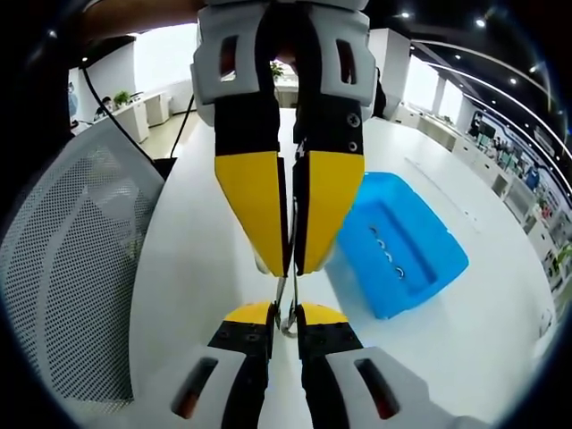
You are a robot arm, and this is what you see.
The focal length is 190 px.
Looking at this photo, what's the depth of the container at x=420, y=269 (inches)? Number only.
7.1
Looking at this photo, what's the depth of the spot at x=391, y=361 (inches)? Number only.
1.8
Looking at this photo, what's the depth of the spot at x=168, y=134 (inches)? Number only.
96.2
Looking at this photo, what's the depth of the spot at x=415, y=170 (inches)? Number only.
15.3
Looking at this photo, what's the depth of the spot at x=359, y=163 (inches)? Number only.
2.4
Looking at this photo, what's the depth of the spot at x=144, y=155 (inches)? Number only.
9.3
